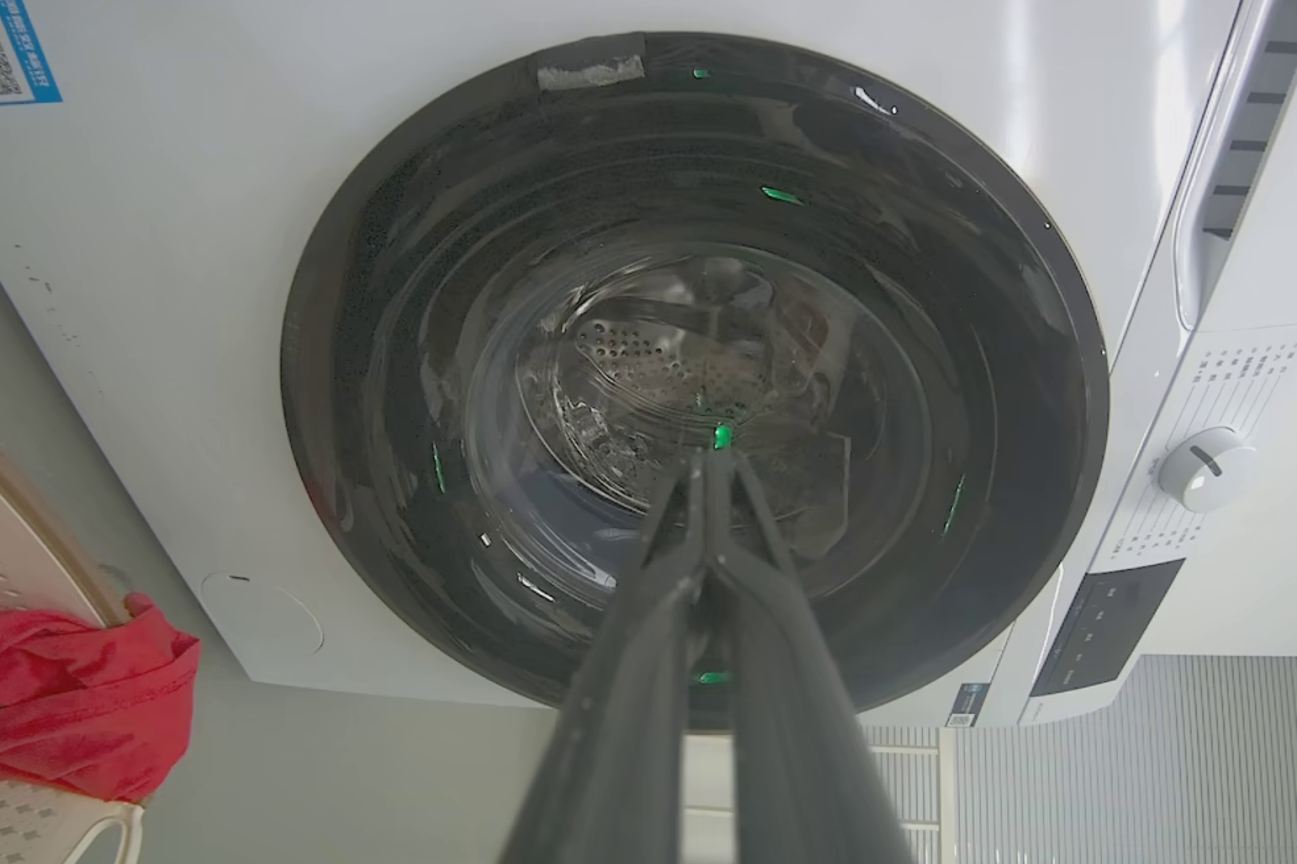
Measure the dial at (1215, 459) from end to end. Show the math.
Actual size ≈ 5.9 cm
Opposite edges: (1180, 504), (1237, 434)
Size in the image = √((1237 - 1180)² + (504 - 434)²) = 90 px
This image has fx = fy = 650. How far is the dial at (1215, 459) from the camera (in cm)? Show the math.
Depth = focal length · actual size / size in the image = 650 · 5.9 / 90 = 42.6 cm
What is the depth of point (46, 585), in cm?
33.8
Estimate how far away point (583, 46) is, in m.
0.300
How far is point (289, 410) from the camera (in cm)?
39.6
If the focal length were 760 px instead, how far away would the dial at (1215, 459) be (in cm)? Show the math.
Depth = focal length · actual size / size in the image = 760 · 5.9 / 90 = 49.8 cm
